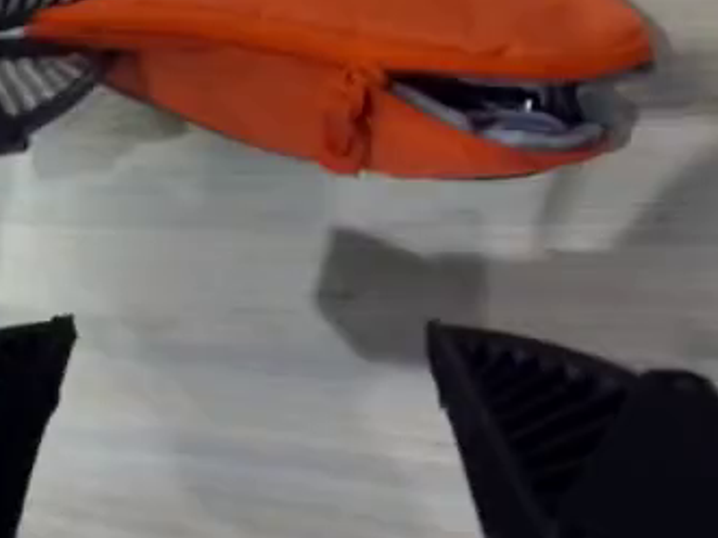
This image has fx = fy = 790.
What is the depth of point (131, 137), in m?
0.393
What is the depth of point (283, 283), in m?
0.368
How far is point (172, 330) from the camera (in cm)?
39.7
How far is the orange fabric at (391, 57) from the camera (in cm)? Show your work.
True span ≈ 20.3 cm
Opposite edges: (31, 34), (619, 73)
Apparent span = sqrt((619 - 31)^2 + (73 - 34)^2) = 589 px
Depth = focal length * true span / apparent span = 790 * 20.3 / 589 = 27.2 cm
